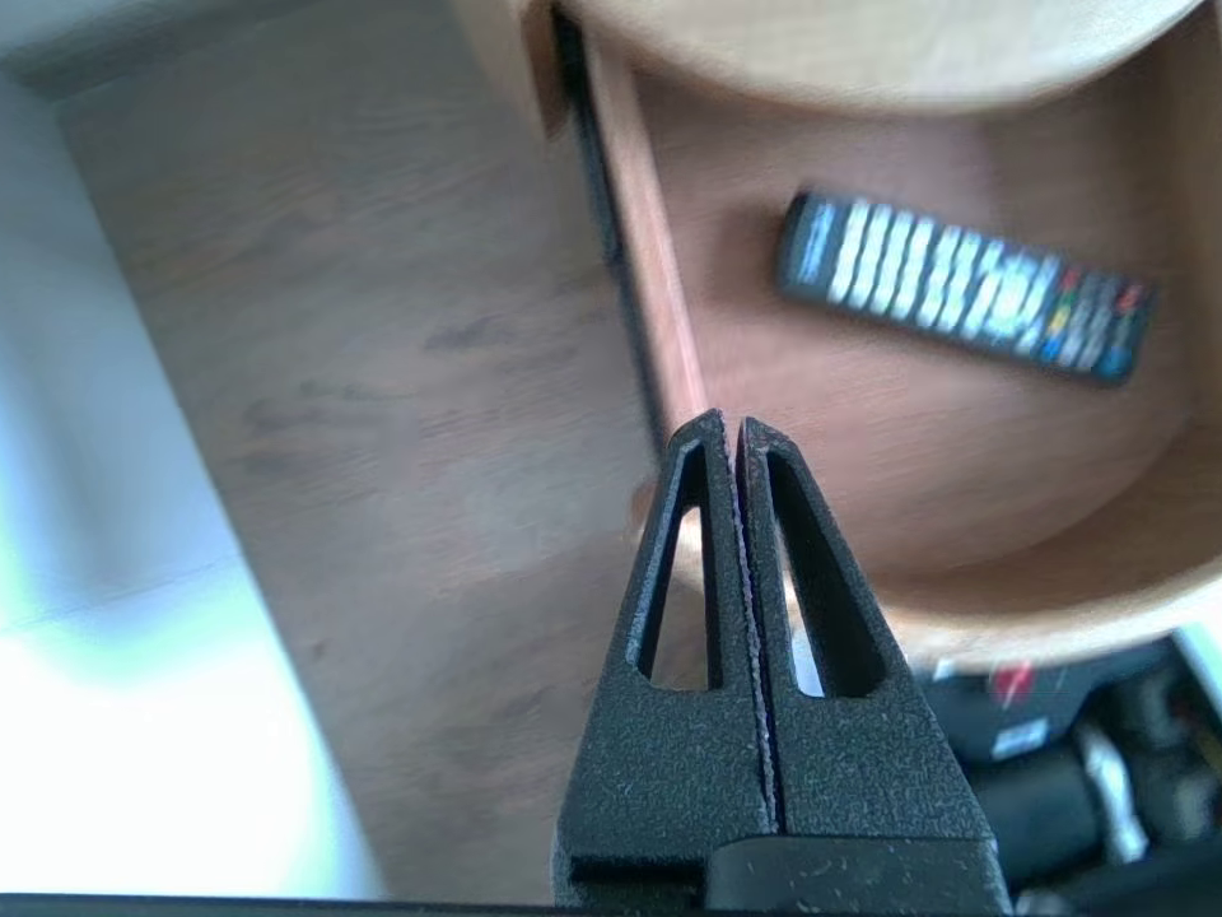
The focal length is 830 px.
### the remote how wide
1: 3 in
2: 2 in
2: 2 in

### Which one is farther, camera-wise: the remote or the open drawer?
1: the remote
2: the open drawer
1: the remote

### What distance separates the open drawer from the remote?
1: 3 in
2: 6 in
3: 4 in
4: 2 in
2: 6 in

### Next: overall length of the remote.
1: 11 in
2: 7 in
2: 7 in

